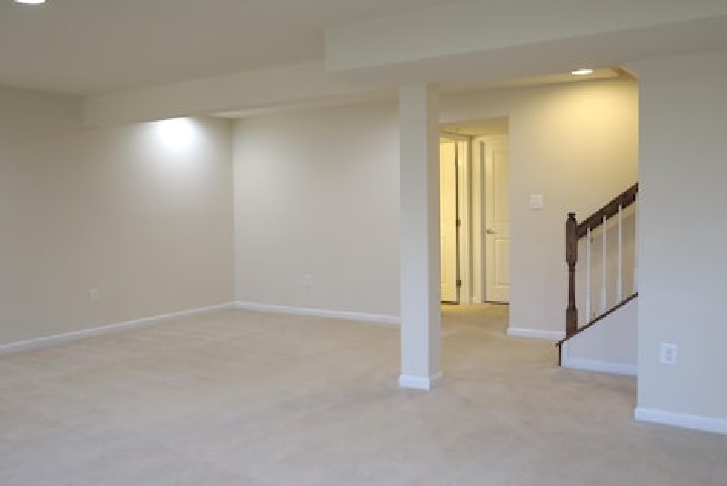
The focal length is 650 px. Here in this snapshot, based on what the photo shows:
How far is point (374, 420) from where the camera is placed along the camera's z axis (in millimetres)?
3752

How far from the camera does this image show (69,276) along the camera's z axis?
6019 millimetres

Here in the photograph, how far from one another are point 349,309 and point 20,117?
145 inches

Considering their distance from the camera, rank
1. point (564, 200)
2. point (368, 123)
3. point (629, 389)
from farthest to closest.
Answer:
point (368, 123) → point (564, 200) → point (629, 389)

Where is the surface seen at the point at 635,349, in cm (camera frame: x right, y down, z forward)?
(194, 76, 476)

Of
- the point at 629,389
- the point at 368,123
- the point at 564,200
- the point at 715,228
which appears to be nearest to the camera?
the point at 715,228

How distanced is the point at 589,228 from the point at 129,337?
424cm

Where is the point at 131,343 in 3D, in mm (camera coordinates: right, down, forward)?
(-2109, 913, 5864)

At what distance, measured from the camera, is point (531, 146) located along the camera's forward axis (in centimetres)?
591

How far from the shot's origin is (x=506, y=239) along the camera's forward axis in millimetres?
7812

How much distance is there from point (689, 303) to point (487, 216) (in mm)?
4299

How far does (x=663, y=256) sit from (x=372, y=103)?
3.77 meters

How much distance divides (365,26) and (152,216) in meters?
3.95

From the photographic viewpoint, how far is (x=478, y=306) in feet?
25.1

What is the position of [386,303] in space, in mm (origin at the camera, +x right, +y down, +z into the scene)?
(235, 629, 6802)

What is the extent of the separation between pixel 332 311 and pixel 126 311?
2148 millimetres

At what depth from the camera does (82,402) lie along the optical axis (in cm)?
413

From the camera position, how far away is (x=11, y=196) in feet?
18.1

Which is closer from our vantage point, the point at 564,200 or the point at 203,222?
the point at 564,200

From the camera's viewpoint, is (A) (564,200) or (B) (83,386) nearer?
(B) (83,386)

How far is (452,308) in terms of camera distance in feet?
24.8

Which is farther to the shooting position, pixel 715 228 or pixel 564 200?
pixel 564 200

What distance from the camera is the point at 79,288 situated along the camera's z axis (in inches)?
240
